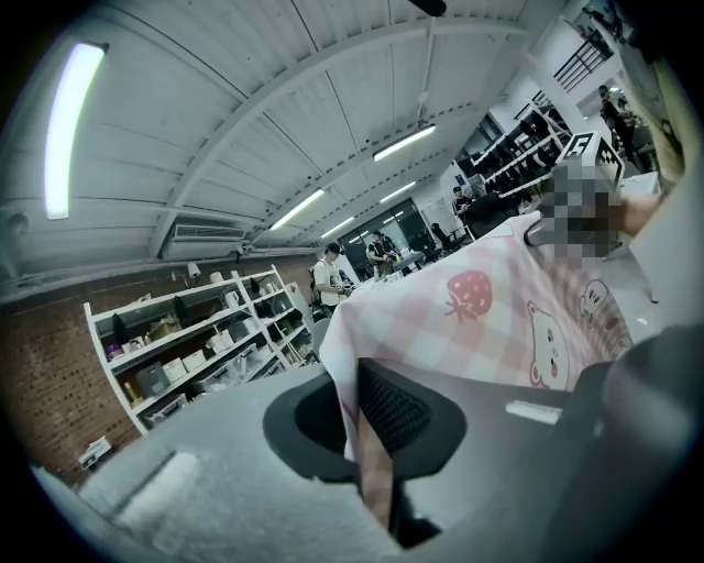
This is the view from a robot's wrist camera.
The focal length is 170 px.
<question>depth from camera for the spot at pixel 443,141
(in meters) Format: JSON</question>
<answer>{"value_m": 3.08}</answer>
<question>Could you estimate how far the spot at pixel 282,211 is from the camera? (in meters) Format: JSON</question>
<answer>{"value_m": 3.00}</answer>
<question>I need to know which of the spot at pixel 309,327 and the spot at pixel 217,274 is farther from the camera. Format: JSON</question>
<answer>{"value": "spot at pixel 309,327"}</answer>
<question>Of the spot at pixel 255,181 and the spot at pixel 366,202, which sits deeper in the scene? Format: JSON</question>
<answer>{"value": "spot at pixel 366,202"}</answer>
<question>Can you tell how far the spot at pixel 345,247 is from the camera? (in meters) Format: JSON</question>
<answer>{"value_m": 5.40}</answer>
